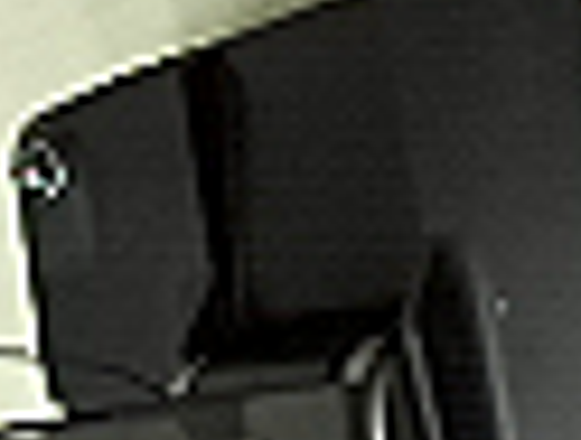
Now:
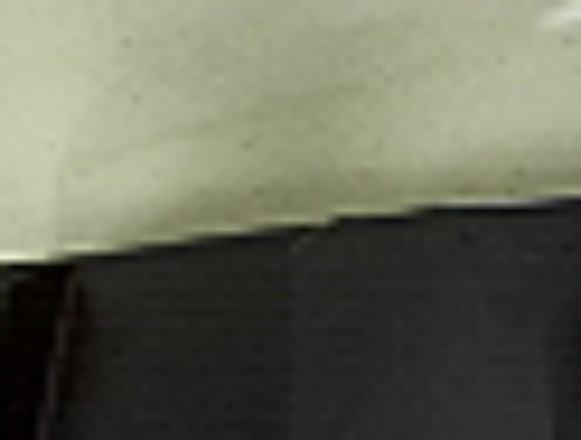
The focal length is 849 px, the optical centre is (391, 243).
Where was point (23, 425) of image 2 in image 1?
[220, 165]
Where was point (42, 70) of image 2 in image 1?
out of view
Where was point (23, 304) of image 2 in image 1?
[195, 83]
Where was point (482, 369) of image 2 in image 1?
[524, 52]
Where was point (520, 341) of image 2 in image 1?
[546, 27]
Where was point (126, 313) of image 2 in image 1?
[268, 73]
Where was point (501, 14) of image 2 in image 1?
out of view
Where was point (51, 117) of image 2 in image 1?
out of view
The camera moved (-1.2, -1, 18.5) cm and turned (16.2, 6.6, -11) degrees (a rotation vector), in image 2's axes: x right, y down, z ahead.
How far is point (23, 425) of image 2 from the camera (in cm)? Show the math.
Match in image 1: (220, 165)
Lens distortion: small
Without the rotation = (220, 165) rotated by (-16.2, -6.6, 11) degrees = (109, 365)
Shift in x = 109 - 23 = 86 px
Pixels from centre = 109 - 391 = -282 px
Depth = (focal length × move right - pixels from centre × move ahead) / shift = (849 × (-1.2) - (-282) × 18.5) / 86 = (-1018.8 - (-5217)) / 86 = 4198.2 / 86 = 48.8 cm
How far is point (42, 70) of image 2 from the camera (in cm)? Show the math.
Match in image 1: out of view, so can't triangulate
Depth ≈ 88.7 cm
